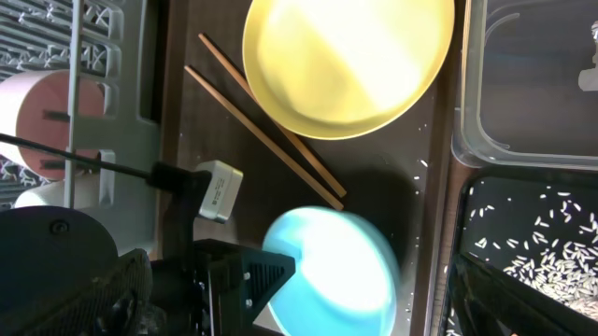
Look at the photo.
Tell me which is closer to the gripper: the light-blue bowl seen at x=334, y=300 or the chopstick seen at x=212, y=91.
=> light-blue bowl
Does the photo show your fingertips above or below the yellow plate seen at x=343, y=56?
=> below
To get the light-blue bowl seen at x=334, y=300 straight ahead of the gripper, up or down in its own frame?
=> down
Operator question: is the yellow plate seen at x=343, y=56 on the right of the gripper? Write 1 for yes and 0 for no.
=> 1
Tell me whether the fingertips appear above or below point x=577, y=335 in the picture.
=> above
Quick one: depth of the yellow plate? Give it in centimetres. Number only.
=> 27.7
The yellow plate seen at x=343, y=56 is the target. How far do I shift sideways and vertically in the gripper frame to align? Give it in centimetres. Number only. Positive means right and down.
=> (4.2, -4.8)
